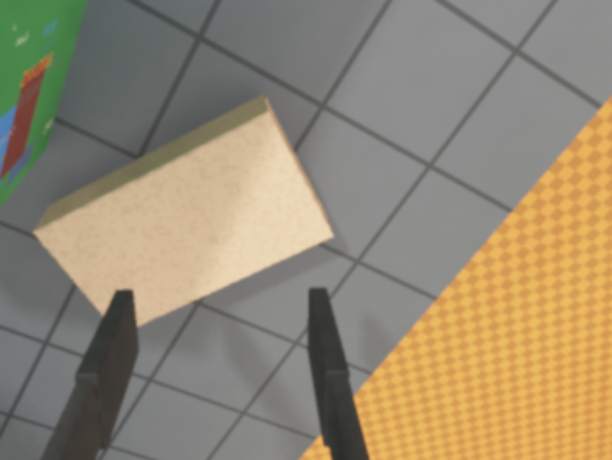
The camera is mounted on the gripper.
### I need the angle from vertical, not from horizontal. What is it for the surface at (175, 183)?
90 degrees

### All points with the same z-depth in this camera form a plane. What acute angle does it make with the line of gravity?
59 degrees

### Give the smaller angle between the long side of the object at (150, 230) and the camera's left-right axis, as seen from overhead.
25 degrees

